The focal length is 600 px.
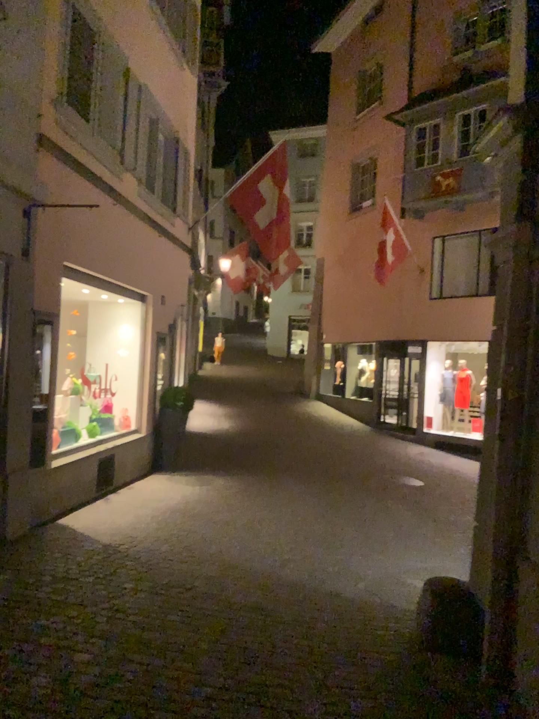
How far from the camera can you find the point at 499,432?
3.50 meters

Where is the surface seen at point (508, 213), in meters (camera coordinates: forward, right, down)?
(3.86, 1.53, -0.88)

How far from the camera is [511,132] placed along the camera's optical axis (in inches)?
149

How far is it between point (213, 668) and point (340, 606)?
4.60ft

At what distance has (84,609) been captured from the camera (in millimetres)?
3887

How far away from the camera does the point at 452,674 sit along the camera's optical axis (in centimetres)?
342

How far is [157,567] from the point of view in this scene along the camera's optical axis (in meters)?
4.85

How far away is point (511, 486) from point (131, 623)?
245cm

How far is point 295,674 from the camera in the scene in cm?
341

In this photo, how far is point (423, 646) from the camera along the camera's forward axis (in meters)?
3.72

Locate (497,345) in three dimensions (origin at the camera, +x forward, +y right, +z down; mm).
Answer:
(3621, 1374, -37)

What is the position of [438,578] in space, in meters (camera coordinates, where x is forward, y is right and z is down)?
(3.96, 1.12, 1.49)

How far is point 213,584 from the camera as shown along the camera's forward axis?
15.3 feet

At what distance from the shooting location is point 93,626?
3666 millimetres
